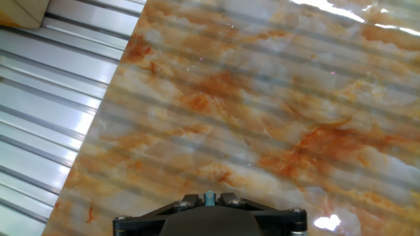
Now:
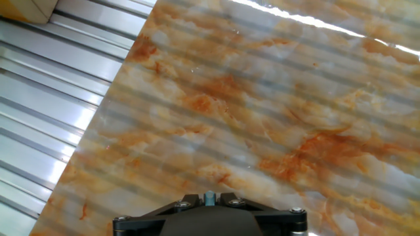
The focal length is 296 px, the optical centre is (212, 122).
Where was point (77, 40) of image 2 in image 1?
[71, 44]
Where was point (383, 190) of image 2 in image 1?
[385, 182]
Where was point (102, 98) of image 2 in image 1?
[100, 101]
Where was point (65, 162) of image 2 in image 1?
[69, 167]
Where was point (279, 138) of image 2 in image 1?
[279, 134]
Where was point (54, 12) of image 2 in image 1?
[45, 15]
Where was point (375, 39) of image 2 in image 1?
[376, 25]
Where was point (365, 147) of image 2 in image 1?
[366, 139]
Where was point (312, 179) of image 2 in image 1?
[313, 175]
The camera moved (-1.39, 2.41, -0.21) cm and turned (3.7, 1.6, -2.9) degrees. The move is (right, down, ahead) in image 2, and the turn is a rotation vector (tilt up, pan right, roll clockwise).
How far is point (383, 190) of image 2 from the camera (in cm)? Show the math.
Match in image 1: (385, 182)
Lens distortion: small
Corrected for the turn = (385, 182) rotated by (-3.7, -1.6, 2.9) degrees = (373, 210)
Disparity in y = 210 − 190 = 20 px
Pixels from centre = 210 − 122 = 88 px
Depth = (focal length × move down − pixels from centre × move ahead) ÷ disparity = (296 × 2.41 − 88 × (-0.21)) ÷ 20 = (713.36 − (-18.48)) ÷ 20 = 731.84 ÷ 20 = 36.6 cm
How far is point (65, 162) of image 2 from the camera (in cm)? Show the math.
Match in image 1: (69, 167)
Lens distortion: small
Corrected for the turn = (69, 167) rotated by (-3.7, -1.6, 2.9) degrees = (54, 180)
Disparity in y = 180 − 162 = 18 px
Pixels from centre = 180 − 122 = 58 px
Depth = (focal length × move down − pixels from centre × move ahead) ÷ disparity = (296 × 2.41 − 58 × (-0.21)) ÷ 18 = (713.36 − (-12.18)) ÷ 18 = 725.54 ÷ 18 = 40.3 cm
